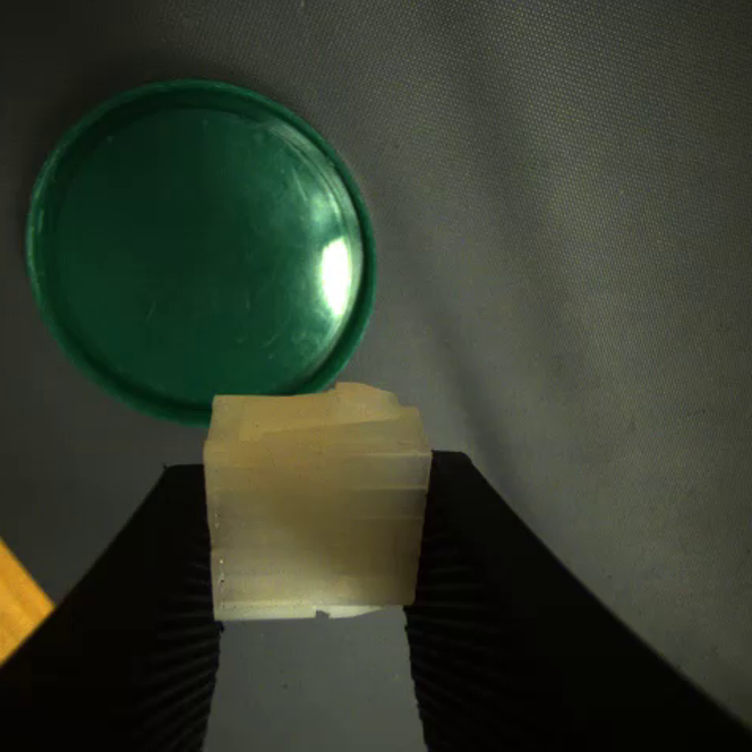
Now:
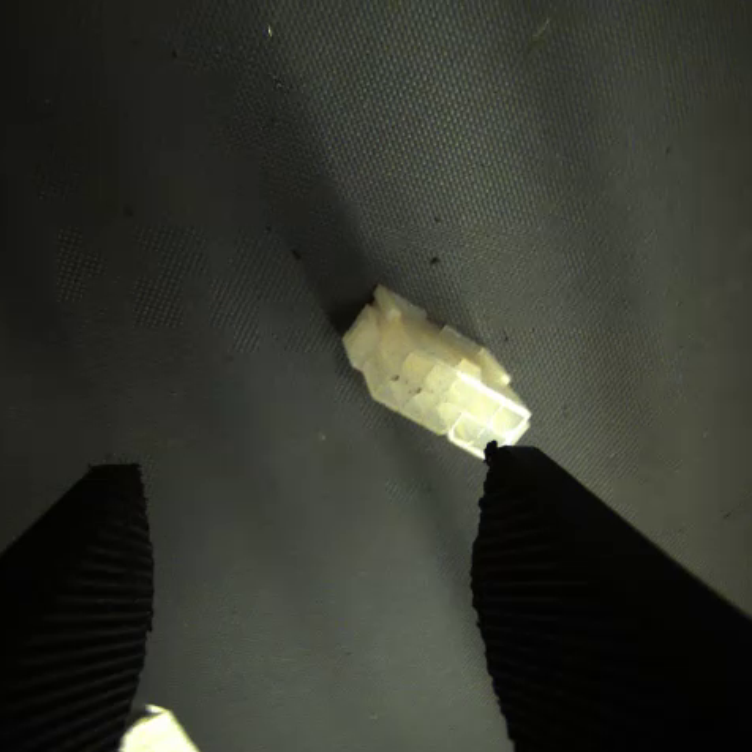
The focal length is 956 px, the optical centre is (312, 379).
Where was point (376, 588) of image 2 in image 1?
out of view
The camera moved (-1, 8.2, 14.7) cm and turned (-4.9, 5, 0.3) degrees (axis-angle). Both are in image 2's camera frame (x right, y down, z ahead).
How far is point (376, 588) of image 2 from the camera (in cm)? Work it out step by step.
In image 1: out of view, so can't triangulate
Depth by eye ≈ 21.0 cm
